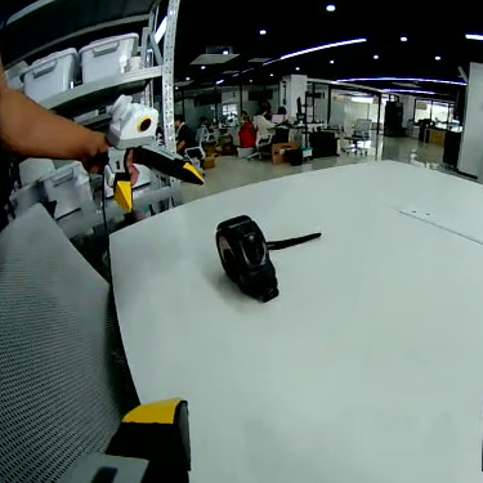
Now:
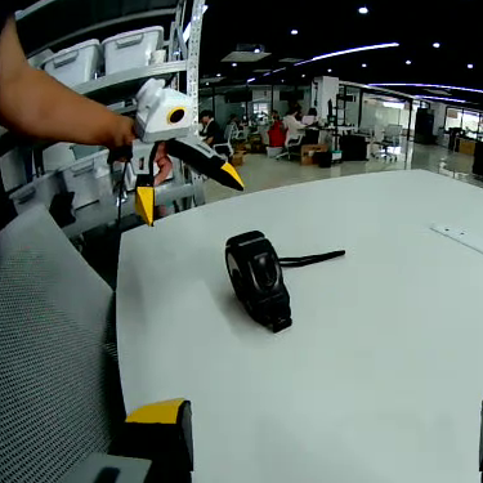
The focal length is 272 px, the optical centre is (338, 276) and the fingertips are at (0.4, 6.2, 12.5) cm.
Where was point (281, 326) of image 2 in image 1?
[270, 296]
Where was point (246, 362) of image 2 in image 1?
[237, 332]
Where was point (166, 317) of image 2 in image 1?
[164, 299]
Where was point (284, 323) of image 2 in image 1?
[272, 293]
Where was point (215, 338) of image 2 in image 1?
[208, 312]
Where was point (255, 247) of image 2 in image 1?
[244, 228]
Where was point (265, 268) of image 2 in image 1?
[255, 244]
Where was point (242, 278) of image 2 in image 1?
[233, 256]
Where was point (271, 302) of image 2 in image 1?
[260, 274]
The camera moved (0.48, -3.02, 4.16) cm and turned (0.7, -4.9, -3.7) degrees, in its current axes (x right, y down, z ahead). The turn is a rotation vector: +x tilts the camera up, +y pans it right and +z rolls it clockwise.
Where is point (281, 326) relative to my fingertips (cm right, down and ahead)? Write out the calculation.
In image 1: (270, 296)
Lens distortion: small
With the camera's turn undone = (270, 296) rotated by (-0.7, 4.9, 3.7) degrees = (293, 295)
Shift in y = 295 - 326 = -31 px
Pixels from centre = 295 - 276 = 19 px
Depth = (focal length × move down - pixels from centre × move ahead) / shift = (272 × (-3.02) - 19 × 4.16) / (-31) = (-821.44 - 79.04) / (-31) = -900.48 / (-31) = 29.0 cm
Right of the camera ≈ -6.3 cm
Down from the camera ≈ 5.6 cm
From the fingertips = (right, down, depth) - fingertips = (-6.3, 5.6, 29.0) - (0.4, 6.2, 12.5) = (-6.7, -0.6, 16.5) cm
Between the fingers? no
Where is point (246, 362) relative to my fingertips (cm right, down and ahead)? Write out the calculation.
In image 1: (237, 332)
Lens distortion: too large to triangulate
Depth ≈ 24.5 cm
Right of the camera ≈ -8.9 cm
Down from the camera ≈ 8.4 cm
From the fingertips = (right, down, depth) - fingertips = (-8.9, 8.4, 24.5) - (0.4, 6.2, 12.5) = (-9.3, 2.2, 12.0) cm
Between the fingers? no
